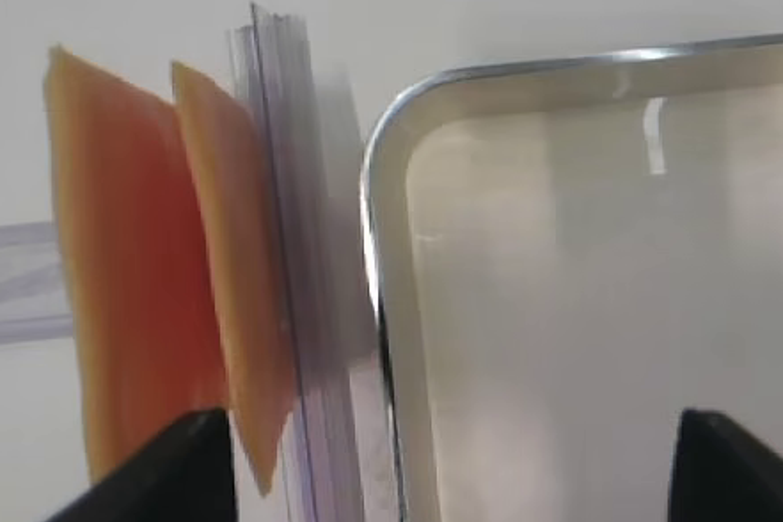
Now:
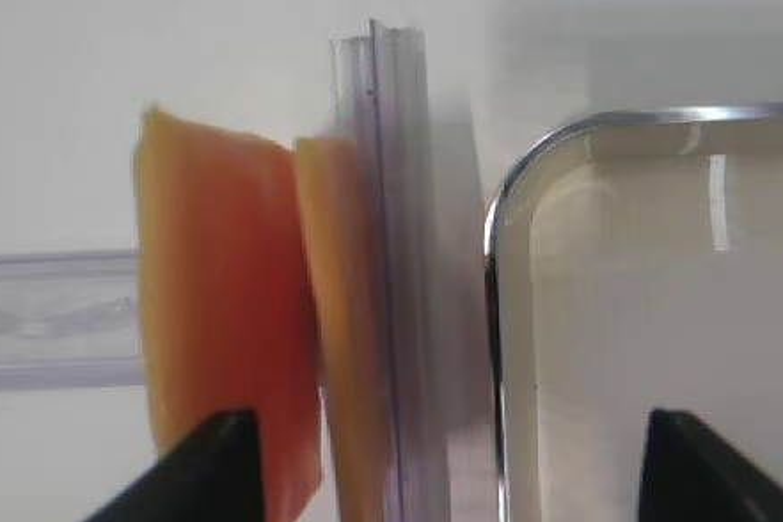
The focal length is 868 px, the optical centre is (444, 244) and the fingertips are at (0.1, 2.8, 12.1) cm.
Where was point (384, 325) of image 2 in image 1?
[283, 270]
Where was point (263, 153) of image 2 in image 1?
[161, 107]
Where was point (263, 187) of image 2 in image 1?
[163, 137]
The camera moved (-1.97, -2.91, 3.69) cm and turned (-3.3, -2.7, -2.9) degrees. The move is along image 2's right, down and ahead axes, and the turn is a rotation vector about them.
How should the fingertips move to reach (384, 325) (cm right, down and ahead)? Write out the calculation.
Same point in image 1: (283, 270)
Lens distortion: small
With the camera's turn undone = (283, 270) rotated by (3.3, 2.7, 2.9) degrees = (325, 213)
Parallax in y = 213 - 325 = -112 px
Pixels from centre = 213 - 244 = -31 px
Depth = (focal length · move down - pixels from centre · move ahead) / parallax = (868 · (-2.91) - (-31) · 3.69) / (-112) = (-2525.88 - (-114.39)) / (-112) = -2411.49 / (-112) = 21.5 cm
Right of the camera = (x - centre x) · depth / focal length = (384 - 444) · 21.5 / 868 = -1.5 cm
Down from the camera = (y - centre y) · depth / focal length = (325 - 244) · 21.5 / 868 = 2.0 cm
Offset = (right, down, depth) - fingertips = (-1.5, 2.0, 21.5) - (0.1, 2.8, 12.1) = (-1.6, -0.8, 9.4) cm
Between the fingers? no
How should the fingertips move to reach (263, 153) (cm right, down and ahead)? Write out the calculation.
Same point in image 1: (161, 107)
Lens distortion: small
With the camera's turn undone = (161, 107) rotated by (3.3, 2.7, 2.9) degrees = (211, 44)
Parallax in y = 44 - 153 = -109 px
Pixels from centre = 44 - 244 = -200 px
Depth = (focal length · move down - pixels from centre · move ahead) / parallax = (868 · (-2.91) - (-200) · 3.69) / (-109) = (-2525.88 - (-738)) / (-109) = -1787.88 / (-109) = 16.4 cm
Right of the camera = (x - centre x) · depth / focal length = (263 - 444) · 16.4 / 868 = -3.4 cm
Down from the camera = (y - centre y) · depth / focal length = (153 - 244) · 16.4 / 868 = -1.7 cm
Offset = (right, down, depth) - fingertips = (-3.4, -1.7, 16.4) - (0.1, 2.8, 12.1) = (-3.5, -4.5, 4.3) cm
Between the fingers? no
